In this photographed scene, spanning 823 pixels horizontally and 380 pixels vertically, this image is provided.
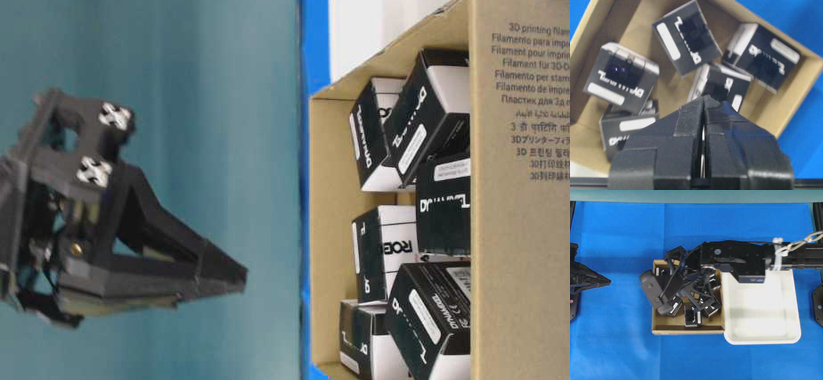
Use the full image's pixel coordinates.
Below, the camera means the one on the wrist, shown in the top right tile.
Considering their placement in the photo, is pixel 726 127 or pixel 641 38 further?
pixel 641 38

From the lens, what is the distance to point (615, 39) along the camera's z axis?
287 mm

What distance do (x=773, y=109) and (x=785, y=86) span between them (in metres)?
0.03

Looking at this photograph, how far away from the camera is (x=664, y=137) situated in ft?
0.29

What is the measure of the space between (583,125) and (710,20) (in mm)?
196

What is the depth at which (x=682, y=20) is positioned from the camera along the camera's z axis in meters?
0.24

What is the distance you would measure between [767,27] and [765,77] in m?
0.05

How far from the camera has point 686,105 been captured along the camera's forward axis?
0.13 meters

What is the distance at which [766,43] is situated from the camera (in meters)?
0.26

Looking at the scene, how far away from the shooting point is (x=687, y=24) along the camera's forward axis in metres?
0.24

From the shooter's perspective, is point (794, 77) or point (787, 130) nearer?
point (794, 77)

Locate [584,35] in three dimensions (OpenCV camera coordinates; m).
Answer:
(-0.099, -0.057, 0.230)

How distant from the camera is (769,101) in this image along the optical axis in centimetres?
31.2

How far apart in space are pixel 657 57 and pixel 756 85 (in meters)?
0.13

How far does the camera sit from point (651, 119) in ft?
0.88

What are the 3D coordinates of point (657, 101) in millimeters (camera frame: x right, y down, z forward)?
(-46, 4, 311)

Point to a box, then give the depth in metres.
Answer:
(686, 37), 0.245 metres

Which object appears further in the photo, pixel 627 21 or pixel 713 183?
pixel 627 21
